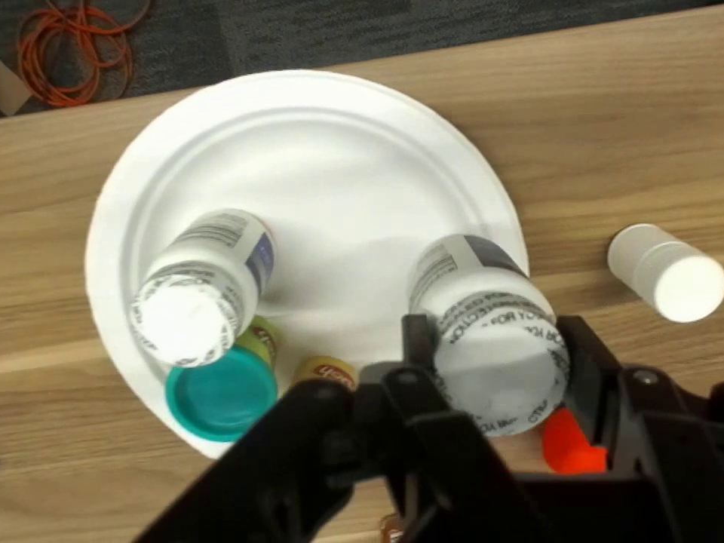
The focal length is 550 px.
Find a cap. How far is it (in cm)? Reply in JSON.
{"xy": [664, 268], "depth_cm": 24.6}
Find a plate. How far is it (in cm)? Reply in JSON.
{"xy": [305, 148], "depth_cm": 26.5}
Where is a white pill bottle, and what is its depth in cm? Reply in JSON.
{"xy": [500, 345], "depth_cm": 15.5}
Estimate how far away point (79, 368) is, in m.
0.309
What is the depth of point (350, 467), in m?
0.117
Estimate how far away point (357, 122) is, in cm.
25.4
